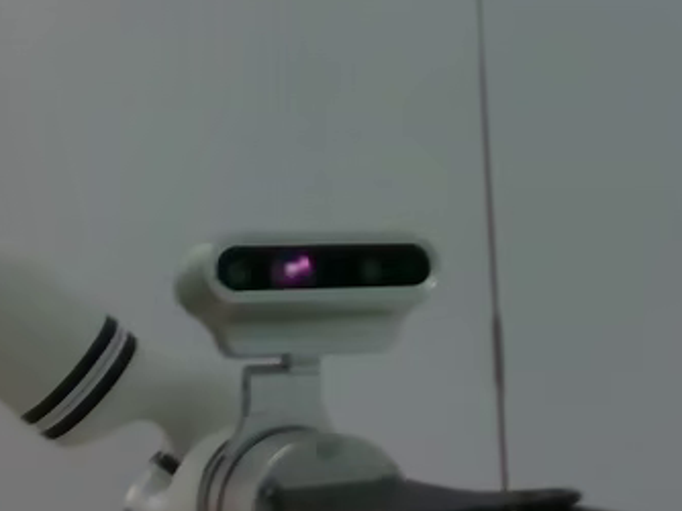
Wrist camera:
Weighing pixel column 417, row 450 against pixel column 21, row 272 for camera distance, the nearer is pixel column 21, row 272.
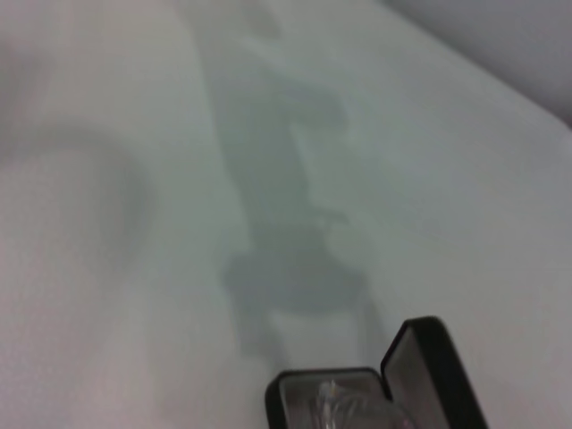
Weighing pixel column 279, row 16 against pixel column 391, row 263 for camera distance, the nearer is pixel column 391, row 263.
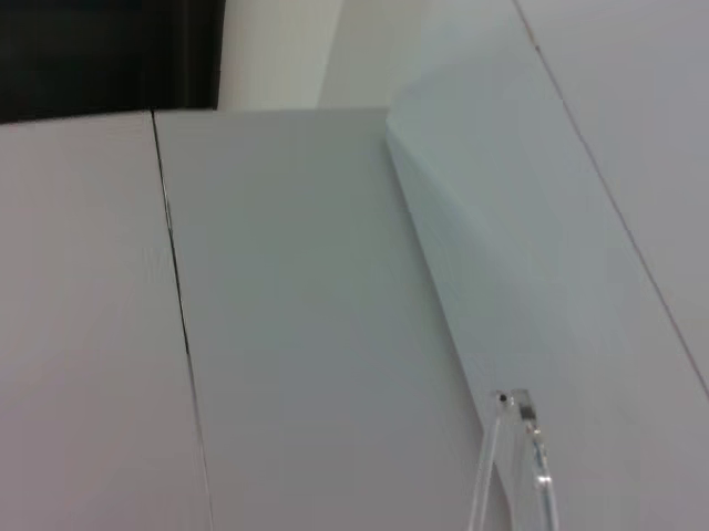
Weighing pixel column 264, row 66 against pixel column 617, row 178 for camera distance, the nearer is pixel column 617, row 178.
